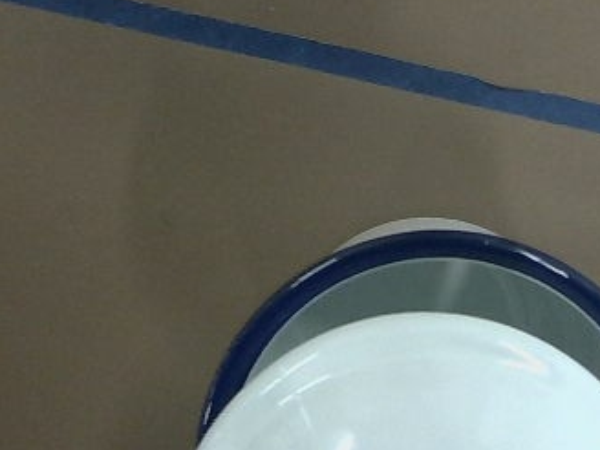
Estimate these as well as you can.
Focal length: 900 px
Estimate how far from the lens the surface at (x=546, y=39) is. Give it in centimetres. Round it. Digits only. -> 28
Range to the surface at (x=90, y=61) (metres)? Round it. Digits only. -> 0.31
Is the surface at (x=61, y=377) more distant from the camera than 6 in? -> yes
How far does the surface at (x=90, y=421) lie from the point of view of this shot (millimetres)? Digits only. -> 321
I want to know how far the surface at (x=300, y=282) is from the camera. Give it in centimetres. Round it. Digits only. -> 20
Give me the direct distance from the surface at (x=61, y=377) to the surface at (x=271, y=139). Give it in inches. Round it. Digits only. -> 4
